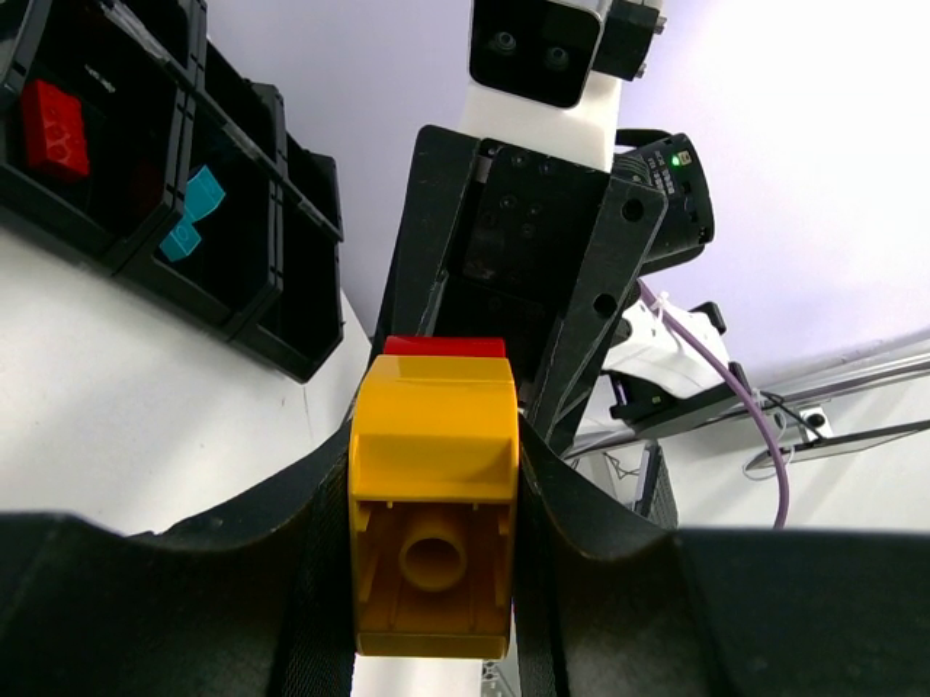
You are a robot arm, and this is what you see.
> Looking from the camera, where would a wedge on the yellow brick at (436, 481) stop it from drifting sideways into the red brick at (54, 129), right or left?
left
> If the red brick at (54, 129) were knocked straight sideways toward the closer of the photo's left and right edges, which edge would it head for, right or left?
left
